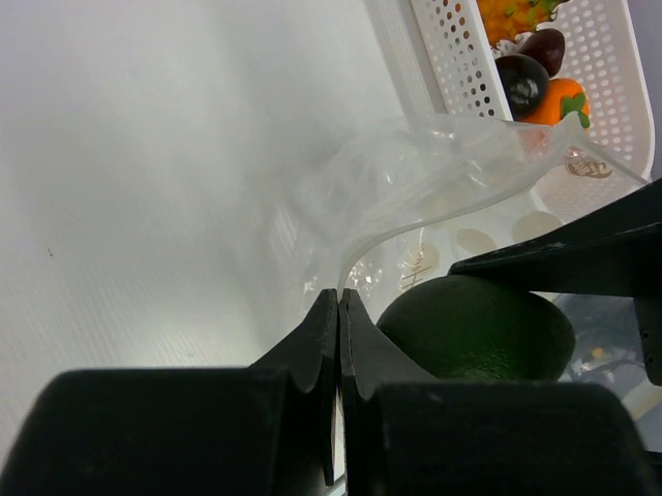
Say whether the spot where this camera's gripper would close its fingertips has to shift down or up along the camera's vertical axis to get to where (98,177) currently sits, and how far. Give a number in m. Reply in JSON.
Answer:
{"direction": "up", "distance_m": 0.068}

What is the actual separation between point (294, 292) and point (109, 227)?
14.8 cm

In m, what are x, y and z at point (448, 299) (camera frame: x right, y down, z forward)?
(0.040, 0.018, 0.145)

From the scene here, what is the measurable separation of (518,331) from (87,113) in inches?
11.56

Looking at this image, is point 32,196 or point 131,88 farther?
point 131,88

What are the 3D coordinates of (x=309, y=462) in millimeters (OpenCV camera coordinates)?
(-4, 33, 62)

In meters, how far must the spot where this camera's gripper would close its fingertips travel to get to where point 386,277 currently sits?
0.24

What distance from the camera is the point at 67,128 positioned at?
267 millimetres

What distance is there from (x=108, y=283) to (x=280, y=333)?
135 mm

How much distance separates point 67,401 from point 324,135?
343 millimetres

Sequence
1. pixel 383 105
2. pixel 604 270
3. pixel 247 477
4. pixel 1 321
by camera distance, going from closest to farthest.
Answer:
pixel 247 477
pixel 604 270
pixel 1 321
pixel 383 105

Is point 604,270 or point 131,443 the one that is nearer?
point 131,443

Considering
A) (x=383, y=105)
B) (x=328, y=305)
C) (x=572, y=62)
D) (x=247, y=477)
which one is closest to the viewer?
(x=247, y=477)

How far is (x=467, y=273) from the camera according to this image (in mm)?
166

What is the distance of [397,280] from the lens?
390 mm

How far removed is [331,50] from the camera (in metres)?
0.36

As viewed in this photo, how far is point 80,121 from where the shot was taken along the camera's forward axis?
270 millimetres

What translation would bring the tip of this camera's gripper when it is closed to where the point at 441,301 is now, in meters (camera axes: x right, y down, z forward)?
(0.036, 0.000, -0.005)

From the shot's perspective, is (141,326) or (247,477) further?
(141,326)

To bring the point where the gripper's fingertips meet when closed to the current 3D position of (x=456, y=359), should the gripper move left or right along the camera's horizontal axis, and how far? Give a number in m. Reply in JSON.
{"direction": "right", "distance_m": 0.037}

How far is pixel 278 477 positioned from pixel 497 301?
4.81 inches

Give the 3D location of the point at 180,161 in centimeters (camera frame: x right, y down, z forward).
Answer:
(-11.6, -6.5, 30.0)

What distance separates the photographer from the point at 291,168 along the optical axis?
0.34 metres

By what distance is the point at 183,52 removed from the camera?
30.1 centimetres

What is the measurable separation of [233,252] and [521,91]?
32.0 centimetres

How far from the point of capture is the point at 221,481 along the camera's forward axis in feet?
0.10

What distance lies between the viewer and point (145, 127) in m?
0.29
